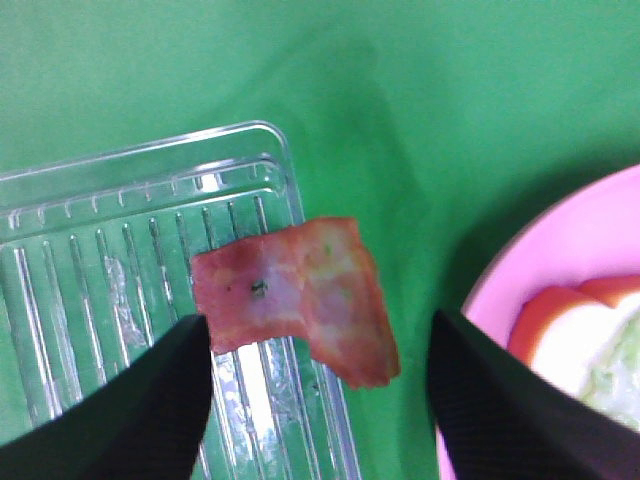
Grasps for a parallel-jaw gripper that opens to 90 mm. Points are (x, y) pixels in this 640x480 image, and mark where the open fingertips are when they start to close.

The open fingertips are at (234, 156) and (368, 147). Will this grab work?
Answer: No

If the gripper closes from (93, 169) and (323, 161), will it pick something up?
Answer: No

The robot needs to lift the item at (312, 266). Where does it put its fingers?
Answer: [[262, 308], [404, 272]]

